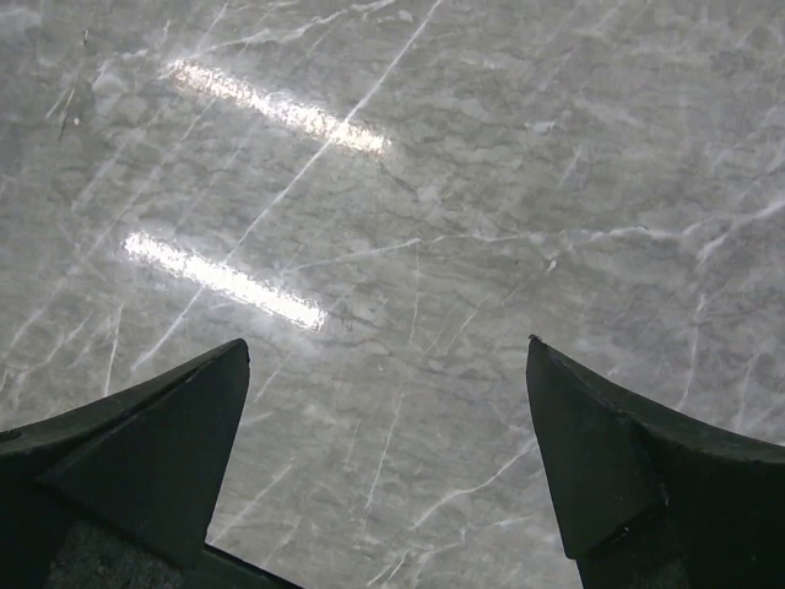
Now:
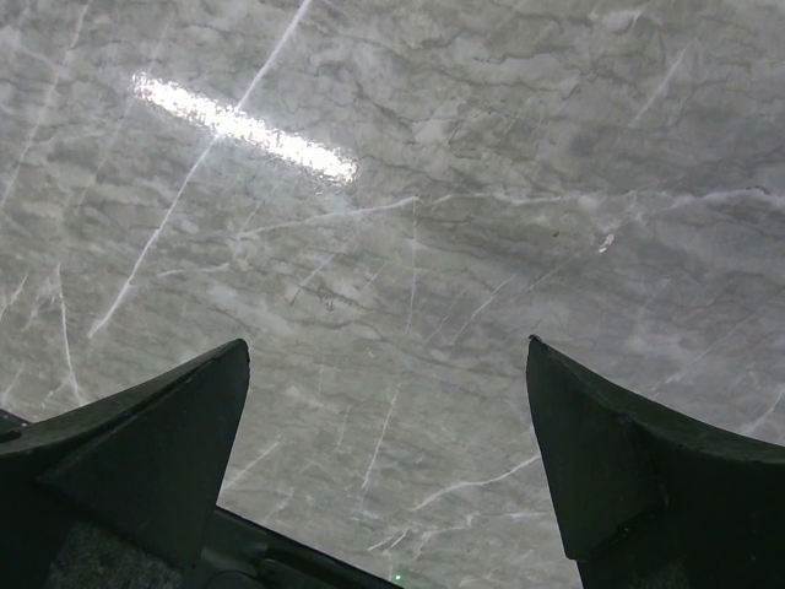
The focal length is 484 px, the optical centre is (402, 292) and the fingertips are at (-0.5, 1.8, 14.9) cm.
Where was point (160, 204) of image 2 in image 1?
[223, 249]
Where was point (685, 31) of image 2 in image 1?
[580, 134]
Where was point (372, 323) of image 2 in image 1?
[382, 340]
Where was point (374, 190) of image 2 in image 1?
[389, 235]
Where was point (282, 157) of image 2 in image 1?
[324, 212]
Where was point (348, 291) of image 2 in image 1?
[365, 314]
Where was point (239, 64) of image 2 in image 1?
[301, 151]
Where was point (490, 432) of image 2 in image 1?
[477, 435]
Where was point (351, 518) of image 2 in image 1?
[353, 546]
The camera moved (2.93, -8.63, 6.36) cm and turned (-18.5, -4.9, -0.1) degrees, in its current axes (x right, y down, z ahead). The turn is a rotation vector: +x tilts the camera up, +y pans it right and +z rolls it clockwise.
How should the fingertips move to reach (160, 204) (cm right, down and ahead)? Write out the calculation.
In image 1: (223, 249)
Lens distortion: small
Without the rotation = (223, 249) rotated by (18.5, 4.9, 0.1) degrees = (256, 84)
Shift in y = 84 − 204 = -120 px
Pixels from centre = 84 − 292 = -208 px
Depth = (focal length × move down − pixels from centre × move ahead) / shift = (484 × (-8.63) − (-208) × 6.36) / (-120) = (-4176.92 − (-1322.88)) / (-120) = -2854.04 / (-120) = 23.8 cm
Right of the camera = (x − centre x) × depth / focal length = (160 − 402) × 23.8 / 484 = -11.9 cm
Down from the camera = (y − centre y) × depth / focal length = (204 − 292) × 23.8 / 484 = -4.3 cm
From the fingertips = (right, down, depth) − fingertips = (-11.9, -4.3, 23.8) − (-0.5, 1.8, 14.9) = (-11.4, -6.1, 8.9) cm
Would the fingertips close on that exact spot? no
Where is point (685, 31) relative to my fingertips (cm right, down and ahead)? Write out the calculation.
In image 1: (580, 134)
Lens distortion: small
Without the rotation = (580, 134) rotated by (18.5, 4.9, 0.1) degrees = (669, -79)
Shift in y = -79 − 31 = -110 px
Pixels from centre = -79 − 292 = -371 px
Depth = (focal length × move down − pixels from centre × move ahead) / shift = (484 × (-8.63) − (-371) × 6.36) / (-110) = (-4176.92 − (-2359.56)) / (-110) = -1817.36 / (-110) = 16.5 cm
Right of the camera ≈ 9.8 cm
Down from the camera ≈ -9.0 cm
From the fingertips = (right, down, depth) − fingertips = (9.8, -9.0, 16.5) − (-0.5, 1.8, 14.9) = (10.3, -10.8, 1.6) cm
Would the fingertips close on that exact spot? no
